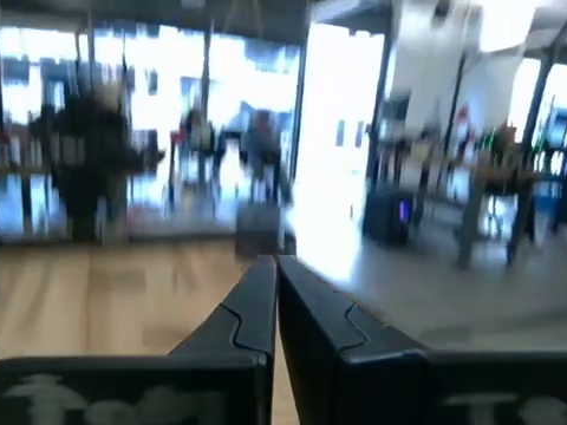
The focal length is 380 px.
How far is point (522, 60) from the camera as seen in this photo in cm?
373.6

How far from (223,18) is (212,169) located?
4.842ft

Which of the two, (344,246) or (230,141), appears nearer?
(344,246)

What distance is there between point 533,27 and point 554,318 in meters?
2.81

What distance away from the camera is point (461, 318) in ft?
7.91

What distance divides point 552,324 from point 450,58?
8.849 ft

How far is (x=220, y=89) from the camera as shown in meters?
3.81

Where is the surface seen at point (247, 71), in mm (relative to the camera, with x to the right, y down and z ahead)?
(-372, -1438, 3882)

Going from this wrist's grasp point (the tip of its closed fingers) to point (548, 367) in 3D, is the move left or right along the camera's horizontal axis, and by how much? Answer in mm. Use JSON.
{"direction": "right", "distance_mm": 24}

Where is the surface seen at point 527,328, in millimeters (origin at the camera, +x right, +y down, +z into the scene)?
(1394, 668, 2350)

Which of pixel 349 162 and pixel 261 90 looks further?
pixel 349 162

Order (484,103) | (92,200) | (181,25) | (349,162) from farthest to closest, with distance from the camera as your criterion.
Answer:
(349,162) → (484,103) → (181,25) → (92,200)

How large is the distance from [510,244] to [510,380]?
3.90m

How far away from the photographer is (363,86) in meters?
4.37

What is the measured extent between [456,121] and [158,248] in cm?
367.1

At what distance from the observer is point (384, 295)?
102.39 inches

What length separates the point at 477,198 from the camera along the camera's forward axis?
3.16m

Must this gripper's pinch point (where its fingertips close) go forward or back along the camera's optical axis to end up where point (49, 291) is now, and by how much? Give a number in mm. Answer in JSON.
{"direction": "forward", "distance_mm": 419}

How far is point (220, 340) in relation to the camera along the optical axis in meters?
0.06

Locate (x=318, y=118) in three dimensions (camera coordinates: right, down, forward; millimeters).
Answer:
(372, -1034, 4276)

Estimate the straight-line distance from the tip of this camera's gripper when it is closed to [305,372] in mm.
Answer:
35

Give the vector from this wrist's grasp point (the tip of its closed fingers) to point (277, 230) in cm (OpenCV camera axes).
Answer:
(-1.3, 1.5, 59.0)

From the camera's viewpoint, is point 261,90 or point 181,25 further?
point 261,90

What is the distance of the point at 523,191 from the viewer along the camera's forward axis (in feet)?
11.03

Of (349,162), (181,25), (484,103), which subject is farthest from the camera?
(349,162)

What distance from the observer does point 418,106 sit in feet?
13.58

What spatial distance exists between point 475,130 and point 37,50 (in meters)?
3.76
